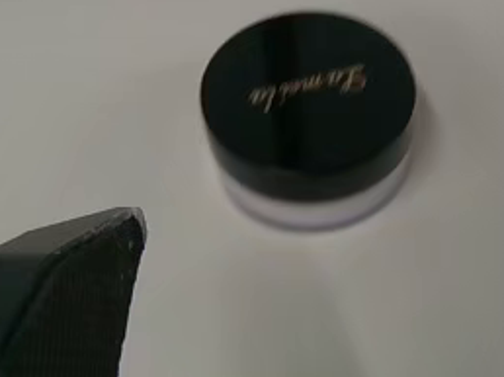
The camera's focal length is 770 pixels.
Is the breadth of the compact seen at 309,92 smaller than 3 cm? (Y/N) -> N
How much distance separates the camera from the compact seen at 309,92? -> roughly 7.4 in
